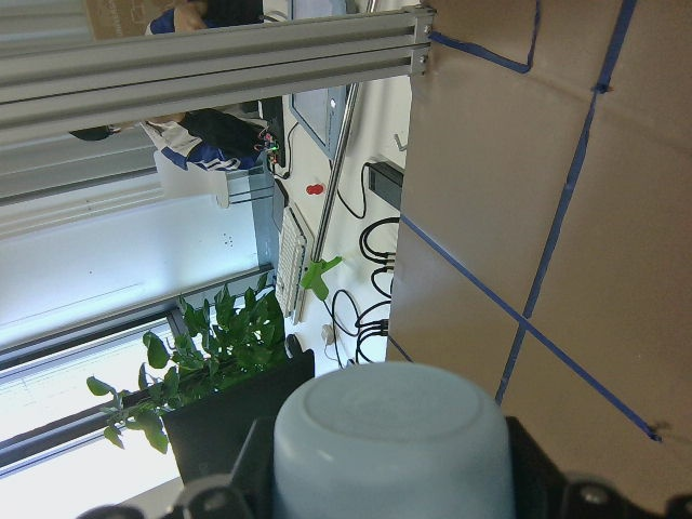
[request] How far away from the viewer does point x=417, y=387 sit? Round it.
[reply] Roughly 0.13 meters.
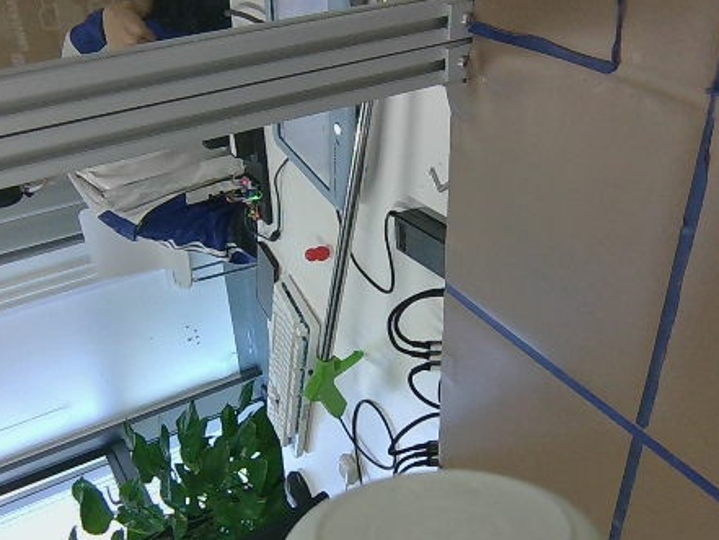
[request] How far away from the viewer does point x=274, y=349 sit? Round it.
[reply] Roughly 1.45 meters.
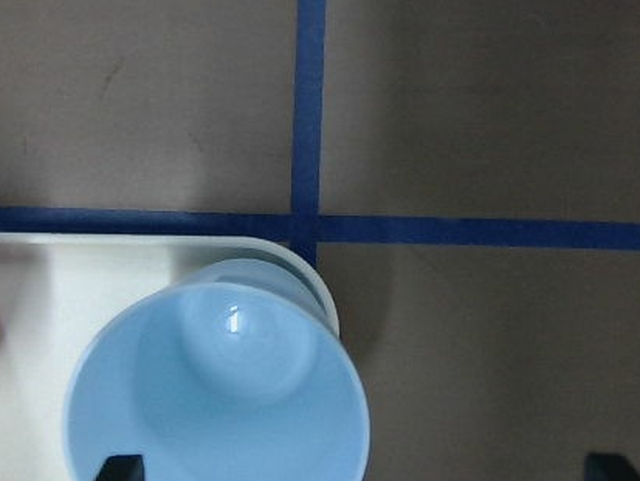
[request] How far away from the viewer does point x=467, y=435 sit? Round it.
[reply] Roughly 0.27 meters.
